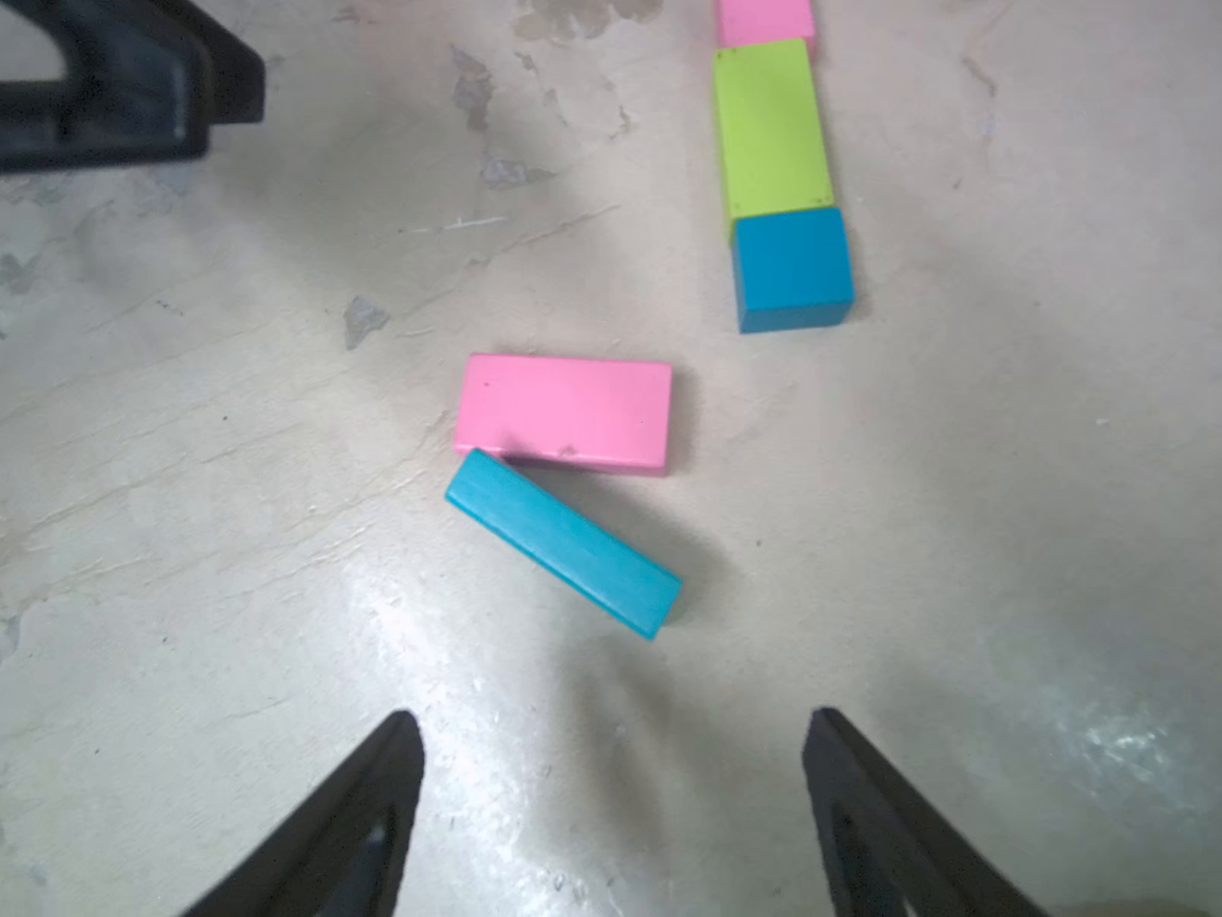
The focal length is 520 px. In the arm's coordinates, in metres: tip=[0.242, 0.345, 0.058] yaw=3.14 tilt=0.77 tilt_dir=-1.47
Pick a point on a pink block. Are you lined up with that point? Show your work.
Pink block: pixel (542, 409)
Spot straight below the gripper: (632, 712)
Gap right in the image ≈ -0.024 m
Gap up in the image ≈ 0.074 m
Image right, in the arm's axes = (cos(yaw), sin(yaw)) = (cos(3.14), sin(3.14)) = (-1.000, 0.002)
Image up, in the arm's axes = (-sin(yaw), cos(yaw)) = (-0.002, -1.000)
Move = gap right × image right + gap up × image up = -0.024 × (-1.000, 0.002) + 0.074 × (-0.002, -1.000) = (0.024, -0.074) m
New position = tip + move = (0.242, 0.345) + (0.024, -0.074) = (0.266, 0.271) m
Distance to move = √(0.024² + (-0.074)²) = 0.078 m
Lined up (within 0.02 m)? 0.078 ≥ 0.02, so no
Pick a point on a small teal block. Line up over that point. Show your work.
Small teal block: pixel (492, 491)
Spot straight below the gripper: (632, 712)
Gap right in the image ≈ -0.035 m
Gap up in the image ≈ 0.051 m
Image right, in the arm's axes = (cos(yaw), sin(yaw)) = (cos(3.14), sin(3.14)) = (-1.000, 0.002)
Image up, in the arm's axes = (-sin(yaw), cos(yaw)) = (-0.002, -1.000)
Move = gap right × image right + gap up × image up = -0.035 × (-1.000, 0.002) + 0.051 × (-0.002, -1.000) = (0.035, -0.051) m
New position = tip + move = (0.242, 0.345) + (0.035, -0.051) = (0.277, 0.294) m
Distance to move = √(0.035² + (-0.051)²) = 0.062 m
Lined up to begin with (within 0.02 m)? 0.062 ≥ 0.02, so no
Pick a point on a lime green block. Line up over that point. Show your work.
Lime green block: pixel (771, 141)
Spot straight below the gripper: (632, 712)
Gap right in the image ≈ 0.045 m
Gap up in the image ≈ 0.153 m
Image right, in the arm's axes = (cos(yaw), sin(yaw)) = (cos(3.14), sin(3.14)) = (-1.000, 0.002)
Image up, in the arm's axes = (-sin(yaw), cos(yaw)) = (-0.002, -1.000)
Move = gap right × image right + gap up × image up = 0.045 × (-1.000, 0.002) + 0.153 × (-0.002, -1.000) = (-0.045, -0.153) m
New position = tip + move = (0.242, 0.345) + (-0.045, -0.153) = (0.197, 0.192) m
Distance to move = √((-0.045)² + (-0.153)²) = 0.159 m
Lined up to begin with (within 0.02 m)? 0.159 ≥ 0.02, so no
